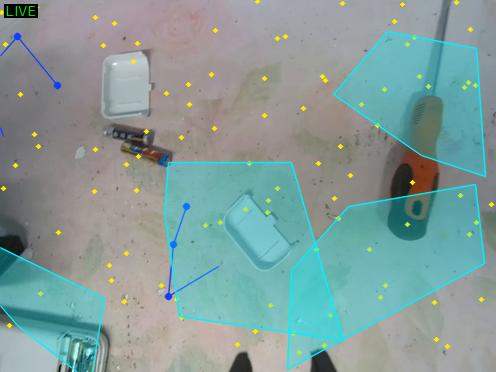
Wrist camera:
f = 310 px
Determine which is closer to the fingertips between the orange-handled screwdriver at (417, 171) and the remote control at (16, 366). orange-handled screwdriver
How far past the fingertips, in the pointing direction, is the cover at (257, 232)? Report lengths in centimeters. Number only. 14.4
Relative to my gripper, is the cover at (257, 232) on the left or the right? left
